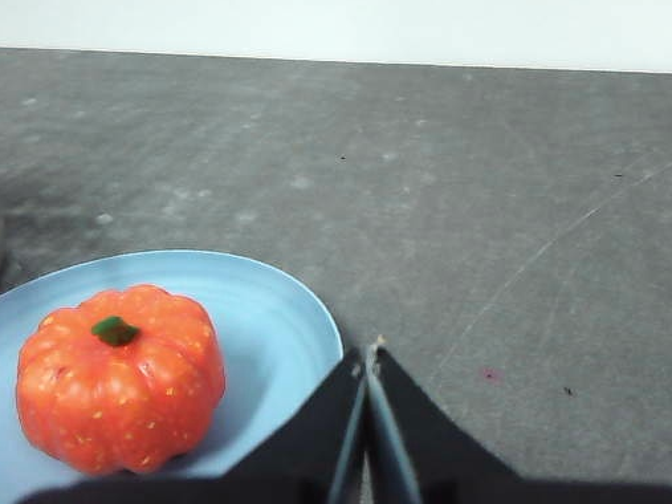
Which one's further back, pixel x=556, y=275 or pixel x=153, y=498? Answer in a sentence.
Pixel x=556, y=275 is the farther one.
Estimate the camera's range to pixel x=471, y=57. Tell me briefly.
Approximately 72.0 centimeters.
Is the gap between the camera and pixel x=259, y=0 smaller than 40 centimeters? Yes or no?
No
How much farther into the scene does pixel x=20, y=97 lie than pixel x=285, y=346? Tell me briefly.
Around 36.1 centimeters deeper.
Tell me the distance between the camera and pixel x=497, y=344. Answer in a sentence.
Pixel x=497, y=344 sits about 31.0 centimeters away.
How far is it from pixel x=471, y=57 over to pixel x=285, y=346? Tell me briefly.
~53.4 centimeters
